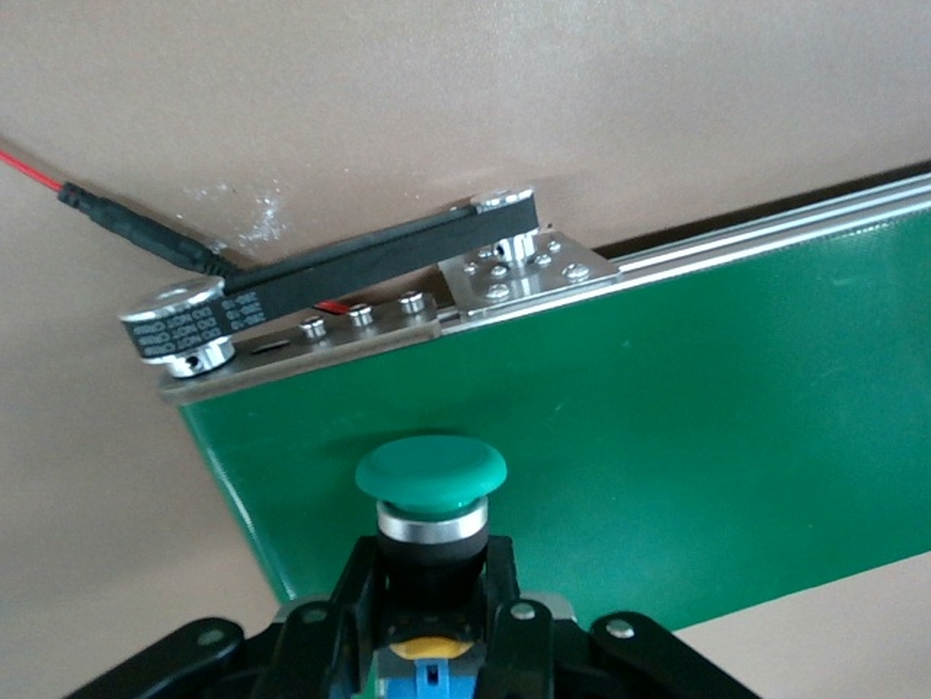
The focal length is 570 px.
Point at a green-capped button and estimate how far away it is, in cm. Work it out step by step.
Pixel: (428, 474)
Edges: (357, 476), (505, 476)
Span in pixels = 505 - 357 = 148 px
True span: about 3.8 cm
Depth = focal length * true span / span in pixels = 570 * 3.8 / 148 = 14.6 cm
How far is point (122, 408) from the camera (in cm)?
22.2
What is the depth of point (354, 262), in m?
0.164
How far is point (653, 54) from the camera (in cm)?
20.4
